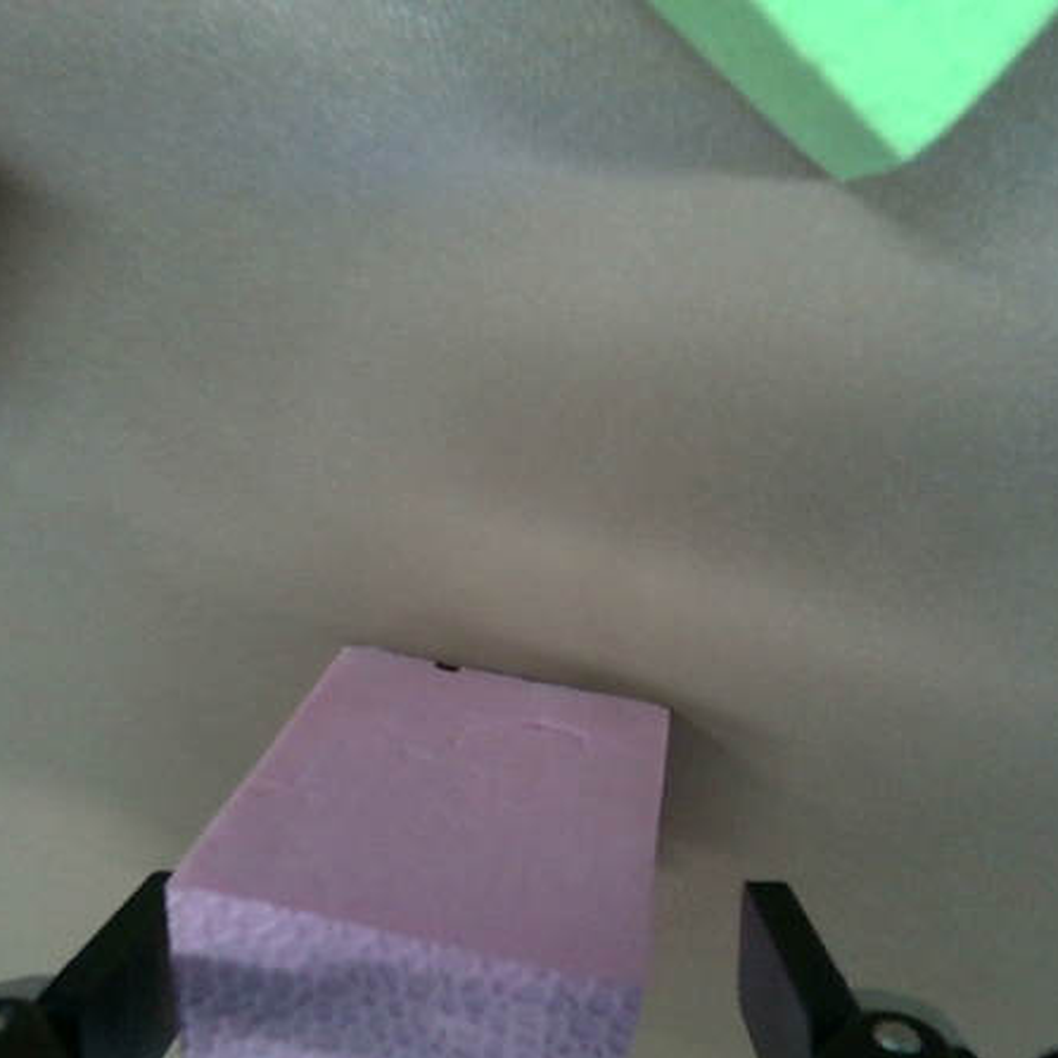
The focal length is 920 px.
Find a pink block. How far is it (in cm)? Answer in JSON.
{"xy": [409, 914], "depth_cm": 11.3}
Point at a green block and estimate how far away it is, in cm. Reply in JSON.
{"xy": [862, 81], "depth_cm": 7.1}
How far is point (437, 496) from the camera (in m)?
0.15
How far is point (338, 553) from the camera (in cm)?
16.1
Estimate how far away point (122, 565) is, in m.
0.17
